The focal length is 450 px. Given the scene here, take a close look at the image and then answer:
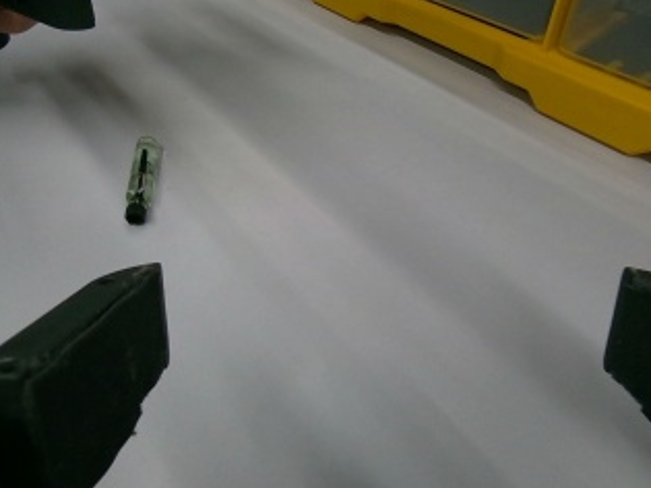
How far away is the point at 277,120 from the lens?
23.7cm

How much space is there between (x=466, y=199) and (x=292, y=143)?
89mm

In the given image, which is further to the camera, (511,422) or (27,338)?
(511,422)

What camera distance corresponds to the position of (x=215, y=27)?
31.4 cm

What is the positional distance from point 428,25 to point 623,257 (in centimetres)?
16.9

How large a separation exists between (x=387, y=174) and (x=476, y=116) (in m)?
0.063

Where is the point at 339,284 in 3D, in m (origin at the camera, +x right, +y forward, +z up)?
(0.006, 0.167, -0.015)

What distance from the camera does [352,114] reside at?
9.27 inches

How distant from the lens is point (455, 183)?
19.6cm

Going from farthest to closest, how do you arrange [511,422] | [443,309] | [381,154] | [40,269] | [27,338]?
1. [381,154]
2. [40,269]
3. [443,309]
4. [511,422]
5. [27,338]

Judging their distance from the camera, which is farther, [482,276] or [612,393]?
[482,276]

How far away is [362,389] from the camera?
14.1cm

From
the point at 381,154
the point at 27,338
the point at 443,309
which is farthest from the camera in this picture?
the point at 381,154

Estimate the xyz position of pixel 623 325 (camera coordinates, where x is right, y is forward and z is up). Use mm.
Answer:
(55, 81, -15)

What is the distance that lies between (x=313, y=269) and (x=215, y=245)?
4.3 centimetres

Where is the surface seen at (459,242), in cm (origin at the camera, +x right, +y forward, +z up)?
(5.3, 17.5, 0.0)

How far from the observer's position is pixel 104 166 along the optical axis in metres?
0.225

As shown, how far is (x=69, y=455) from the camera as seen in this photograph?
0.209 feet

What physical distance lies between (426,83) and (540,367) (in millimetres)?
168

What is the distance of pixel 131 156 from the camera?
0.228 m

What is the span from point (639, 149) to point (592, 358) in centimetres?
10.7

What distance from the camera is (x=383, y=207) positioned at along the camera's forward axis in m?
0.190
